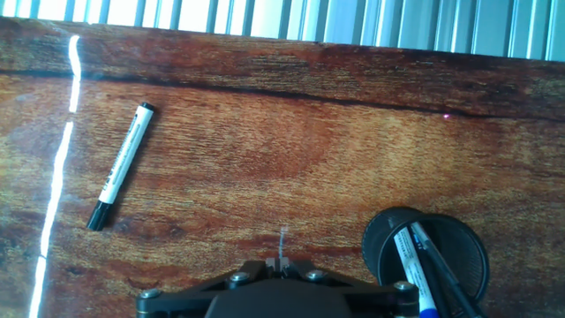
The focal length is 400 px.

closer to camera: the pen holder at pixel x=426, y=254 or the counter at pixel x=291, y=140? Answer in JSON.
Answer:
{"value": "pen holder"}
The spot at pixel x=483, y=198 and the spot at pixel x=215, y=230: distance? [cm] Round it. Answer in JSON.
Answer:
{"value_cm": 28}
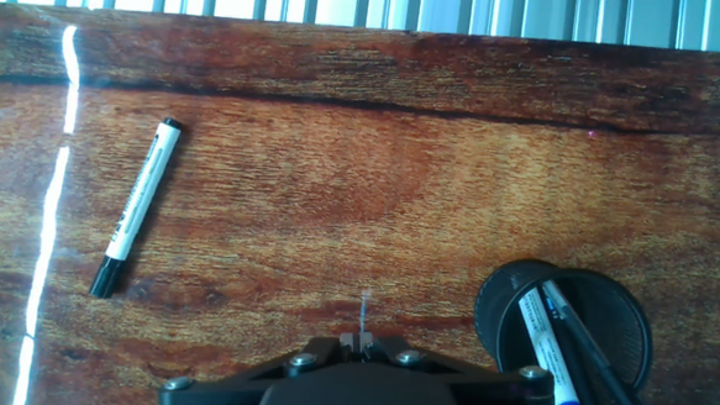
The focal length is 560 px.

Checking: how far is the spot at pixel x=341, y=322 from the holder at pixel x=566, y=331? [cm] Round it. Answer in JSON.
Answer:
{"value_cm": 16}
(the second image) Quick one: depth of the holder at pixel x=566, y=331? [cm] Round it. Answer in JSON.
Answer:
{"value_cm": 36}
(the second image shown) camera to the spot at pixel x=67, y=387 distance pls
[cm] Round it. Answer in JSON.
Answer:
{"value_cm": 44}
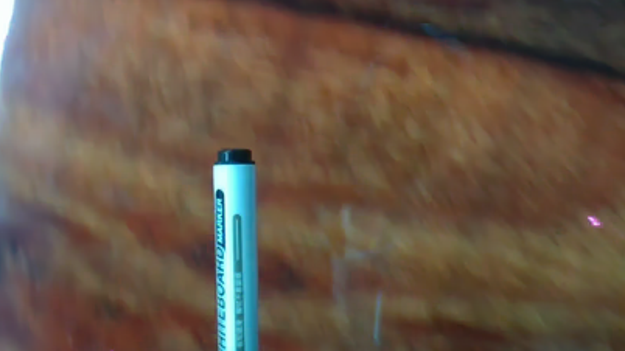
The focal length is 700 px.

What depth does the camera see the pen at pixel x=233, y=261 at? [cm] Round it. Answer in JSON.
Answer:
{"value_cm": 16}
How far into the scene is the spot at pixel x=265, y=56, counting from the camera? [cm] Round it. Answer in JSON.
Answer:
{"value_cm": 39}
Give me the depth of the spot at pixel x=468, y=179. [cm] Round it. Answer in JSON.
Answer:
{"value_cm": 39}
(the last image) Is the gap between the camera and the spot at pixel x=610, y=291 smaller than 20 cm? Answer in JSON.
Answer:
{"value": false}
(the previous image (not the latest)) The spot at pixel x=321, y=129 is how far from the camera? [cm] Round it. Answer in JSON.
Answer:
{"value_cm": 43}
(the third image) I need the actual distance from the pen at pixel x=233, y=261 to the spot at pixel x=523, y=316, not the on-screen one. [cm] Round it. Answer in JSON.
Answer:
{"value_cm": 28}
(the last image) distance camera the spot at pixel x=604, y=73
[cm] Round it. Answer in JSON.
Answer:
{"value_cm": 37}
